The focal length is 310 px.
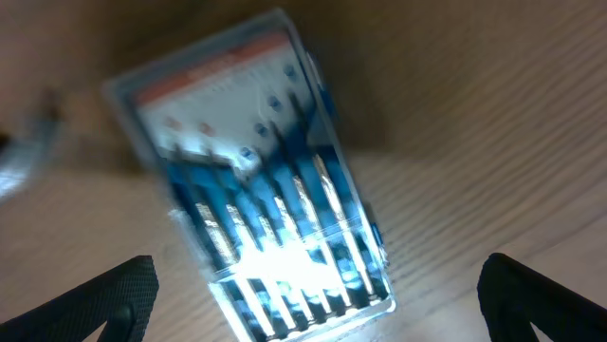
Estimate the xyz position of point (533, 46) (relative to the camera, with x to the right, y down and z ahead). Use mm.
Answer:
(98, -52, 129)

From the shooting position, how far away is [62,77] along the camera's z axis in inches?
4.62

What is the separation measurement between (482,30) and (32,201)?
200 mm

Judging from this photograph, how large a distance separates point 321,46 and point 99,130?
0.10 metres

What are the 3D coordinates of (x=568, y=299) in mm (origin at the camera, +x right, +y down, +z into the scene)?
(56, 27, 64)

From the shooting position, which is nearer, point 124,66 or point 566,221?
point 124,66

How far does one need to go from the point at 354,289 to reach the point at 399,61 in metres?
0.10

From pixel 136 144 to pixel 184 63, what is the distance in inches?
1.53

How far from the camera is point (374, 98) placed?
0.13m

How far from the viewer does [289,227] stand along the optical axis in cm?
13.2

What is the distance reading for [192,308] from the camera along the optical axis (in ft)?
0.48

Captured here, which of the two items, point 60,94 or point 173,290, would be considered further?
point 173,290

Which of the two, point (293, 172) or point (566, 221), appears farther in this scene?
point (566, 221)

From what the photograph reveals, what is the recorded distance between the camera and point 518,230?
5.91 inches

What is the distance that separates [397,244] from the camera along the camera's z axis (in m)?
0.15

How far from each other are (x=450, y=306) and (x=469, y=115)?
3.83 inches

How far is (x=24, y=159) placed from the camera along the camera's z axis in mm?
122

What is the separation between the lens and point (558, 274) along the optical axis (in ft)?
0.52

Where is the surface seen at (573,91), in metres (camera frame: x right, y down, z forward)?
(0.121, -0.035, 0.135)

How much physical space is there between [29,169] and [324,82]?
12.6 centimetres

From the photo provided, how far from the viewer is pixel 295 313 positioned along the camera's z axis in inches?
5.62
